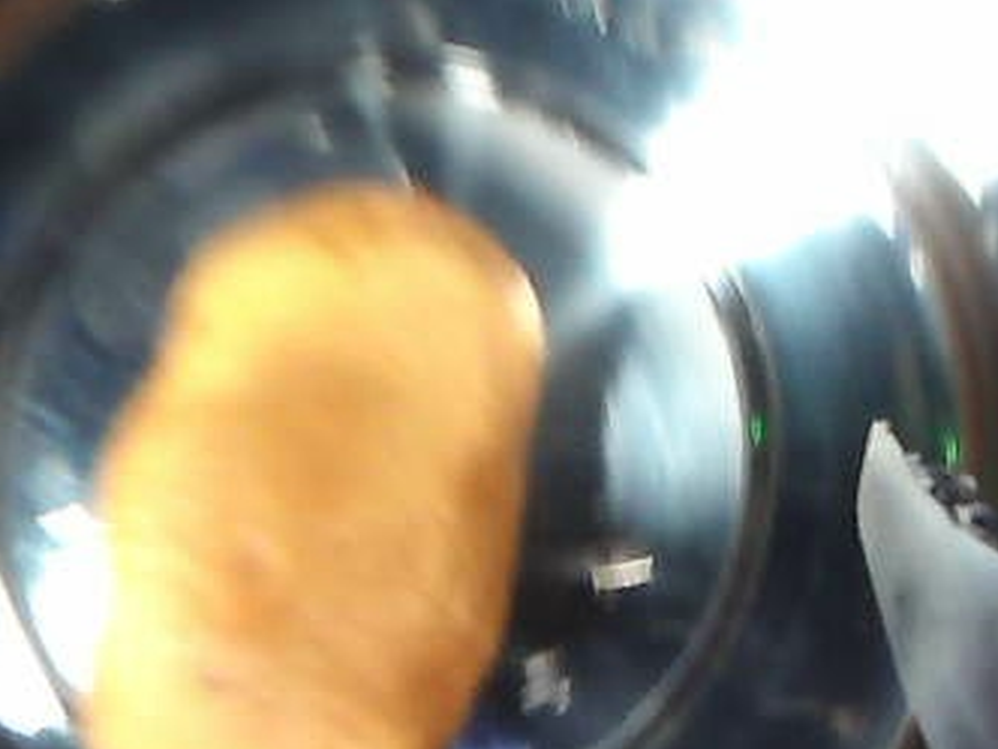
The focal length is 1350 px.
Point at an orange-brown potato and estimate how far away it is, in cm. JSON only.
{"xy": [317, 452], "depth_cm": 15.7}
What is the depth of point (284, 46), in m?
0.239
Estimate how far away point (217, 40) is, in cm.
23.5
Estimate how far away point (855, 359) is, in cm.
21.2
